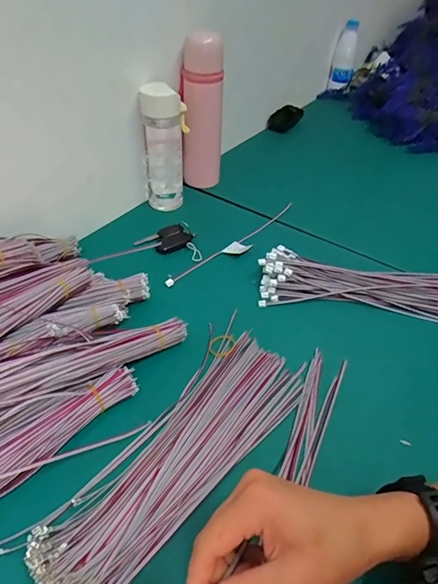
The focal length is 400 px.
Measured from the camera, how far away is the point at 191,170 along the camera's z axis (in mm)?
736

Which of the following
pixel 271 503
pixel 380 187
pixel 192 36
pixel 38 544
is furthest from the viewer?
pixel 380 187

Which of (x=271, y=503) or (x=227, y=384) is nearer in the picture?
(x=271, y=503)

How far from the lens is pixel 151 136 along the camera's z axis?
2.022ft

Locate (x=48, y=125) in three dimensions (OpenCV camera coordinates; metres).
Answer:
(-0.236, -0.231, 0.561)

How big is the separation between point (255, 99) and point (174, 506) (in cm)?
83.0

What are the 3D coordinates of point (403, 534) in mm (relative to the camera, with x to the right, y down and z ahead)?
(121, 158, 264)

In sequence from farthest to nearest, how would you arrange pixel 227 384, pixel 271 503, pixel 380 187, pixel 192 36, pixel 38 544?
1. pixel 380 187
2. pixel 192 36
3. pixel 227 384
4. pixel 38 544
5. pixel 271 503

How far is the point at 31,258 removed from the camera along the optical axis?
18.59 inches

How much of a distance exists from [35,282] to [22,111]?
0.871ft

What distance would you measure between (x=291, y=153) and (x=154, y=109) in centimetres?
54.8

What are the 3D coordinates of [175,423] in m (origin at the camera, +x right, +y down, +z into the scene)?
(-0.043, 0.130, 0.401)

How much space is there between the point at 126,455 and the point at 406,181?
0.975 metres

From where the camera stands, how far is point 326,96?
1111mm

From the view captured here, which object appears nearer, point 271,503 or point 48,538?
point 271,503

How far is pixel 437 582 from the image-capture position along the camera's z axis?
0.262 meters

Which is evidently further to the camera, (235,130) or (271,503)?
(235,130)

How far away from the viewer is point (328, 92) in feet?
3.654

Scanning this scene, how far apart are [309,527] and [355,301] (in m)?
0.344

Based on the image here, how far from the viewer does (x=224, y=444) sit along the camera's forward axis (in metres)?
0.393

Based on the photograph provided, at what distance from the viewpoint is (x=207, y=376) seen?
447mm

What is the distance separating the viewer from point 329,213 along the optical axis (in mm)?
1240

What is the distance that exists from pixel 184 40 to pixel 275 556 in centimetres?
64.4
